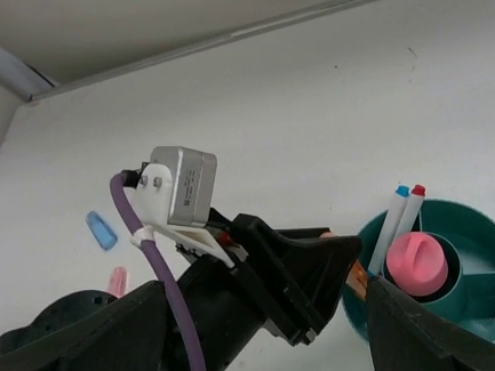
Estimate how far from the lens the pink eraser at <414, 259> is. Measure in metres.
0.323

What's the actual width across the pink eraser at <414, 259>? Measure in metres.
0.040

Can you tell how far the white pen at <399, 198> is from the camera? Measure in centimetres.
40.3

